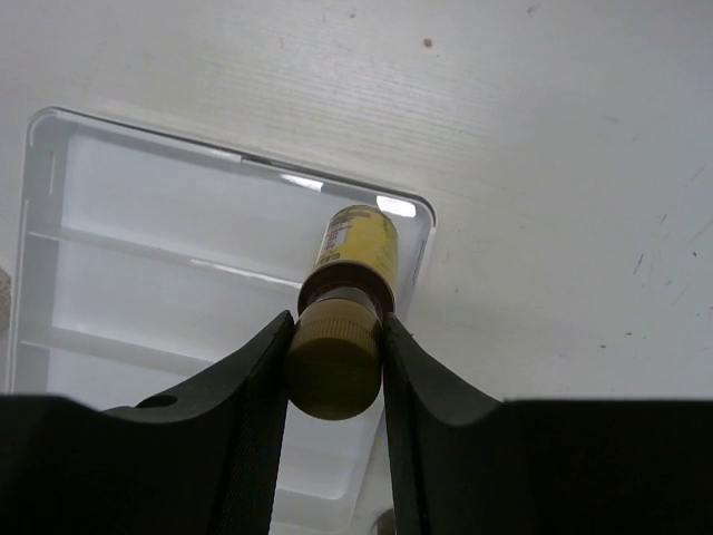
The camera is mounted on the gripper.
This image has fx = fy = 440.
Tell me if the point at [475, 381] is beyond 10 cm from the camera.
Yes

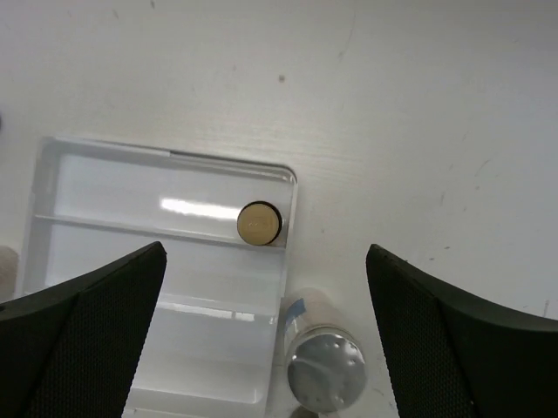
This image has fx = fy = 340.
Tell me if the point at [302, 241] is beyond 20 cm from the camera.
Yes

